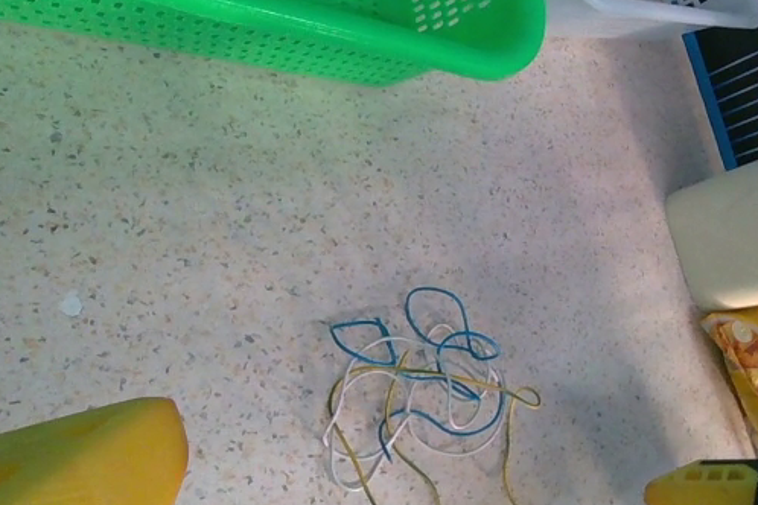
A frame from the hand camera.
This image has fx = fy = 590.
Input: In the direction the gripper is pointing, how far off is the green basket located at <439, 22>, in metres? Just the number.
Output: 0.320
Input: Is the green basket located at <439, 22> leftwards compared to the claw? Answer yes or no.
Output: Yes
